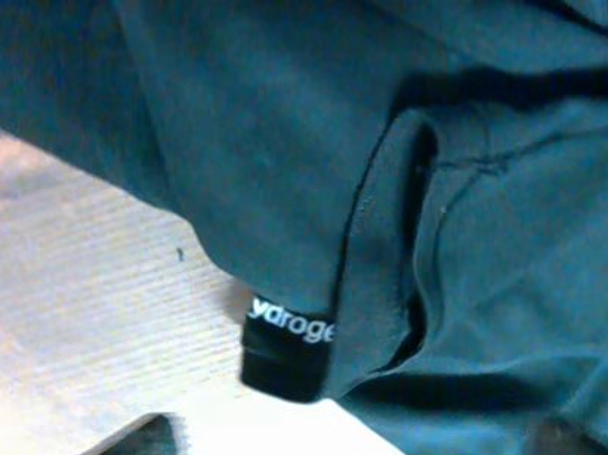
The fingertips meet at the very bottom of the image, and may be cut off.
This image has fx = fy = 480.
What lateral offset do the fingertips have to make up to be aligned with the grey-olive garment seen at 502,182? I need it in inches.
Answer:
right by 1.7
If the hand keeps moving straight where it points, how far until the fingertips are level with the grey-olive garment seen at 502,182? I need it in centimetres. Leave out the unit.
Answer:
6.5
